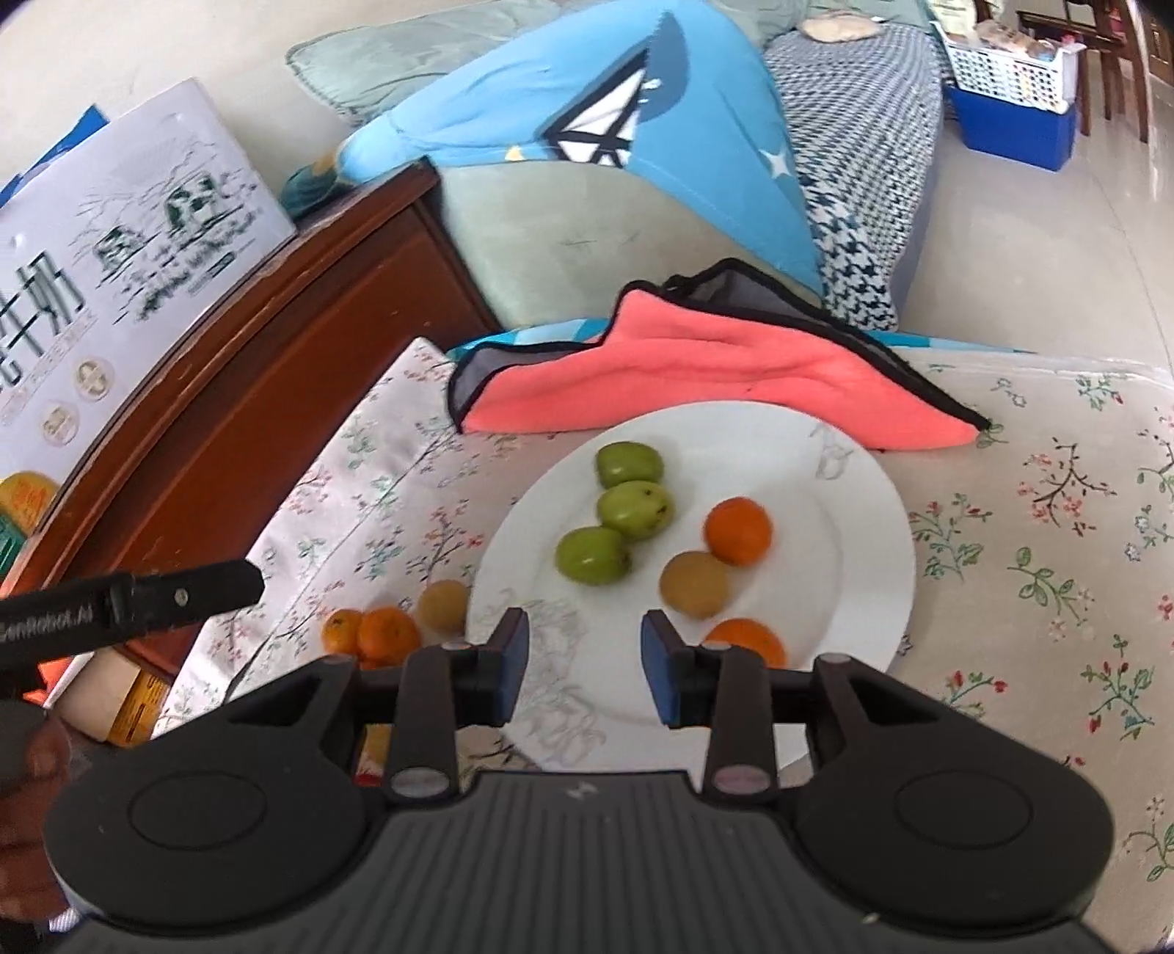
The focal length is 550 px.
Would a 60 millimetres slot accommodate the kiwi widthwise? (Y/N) Y
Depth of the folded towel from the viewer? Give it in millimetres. 306
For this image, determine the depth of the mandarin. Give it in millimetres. 219
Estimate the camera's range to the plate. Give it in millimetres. 192
